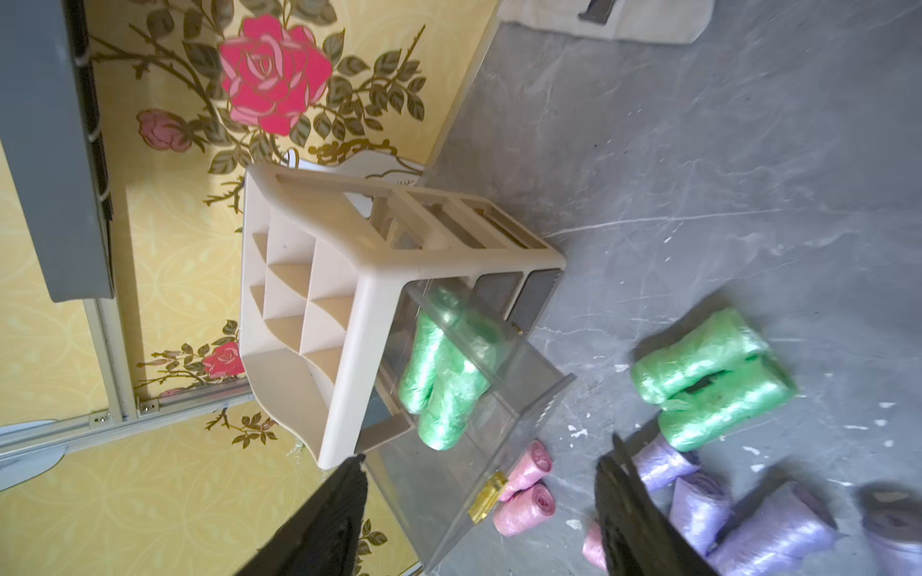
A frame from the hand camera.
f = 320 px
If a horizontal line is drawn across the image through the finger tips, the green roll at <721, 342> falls above it.
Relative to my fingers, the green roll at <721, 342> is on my right.
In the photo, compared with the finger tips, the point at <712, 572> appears lower.
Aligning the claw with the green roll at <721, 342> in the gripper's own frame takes 0.199 metres to the right and 0.064 metres down.
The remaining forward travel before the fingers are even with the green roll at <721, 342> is 0.154 metres.
